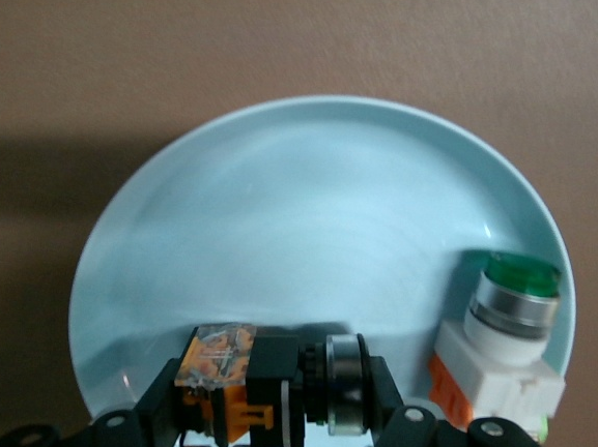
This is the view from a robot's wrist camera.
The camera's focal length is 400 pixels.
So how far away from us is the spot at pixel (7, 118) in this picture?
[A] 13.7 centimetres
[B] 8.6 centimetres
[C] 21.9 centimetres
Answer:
A
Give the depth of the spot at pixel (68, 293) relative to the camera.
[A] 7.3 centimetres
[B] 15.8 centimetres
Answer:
B
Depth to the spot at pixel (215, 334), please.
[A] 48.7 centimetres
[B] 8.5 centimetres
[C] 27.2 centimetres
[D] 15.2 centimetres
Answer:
D
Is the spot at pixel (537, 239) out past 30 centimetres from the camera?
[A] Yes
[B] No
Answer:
B
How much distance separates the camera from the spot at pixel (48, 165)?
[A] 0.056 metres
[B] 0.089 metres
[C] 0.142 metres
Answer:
C
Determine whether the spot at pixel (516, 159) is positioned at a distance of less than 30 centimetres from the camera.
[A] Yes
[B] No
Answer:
A
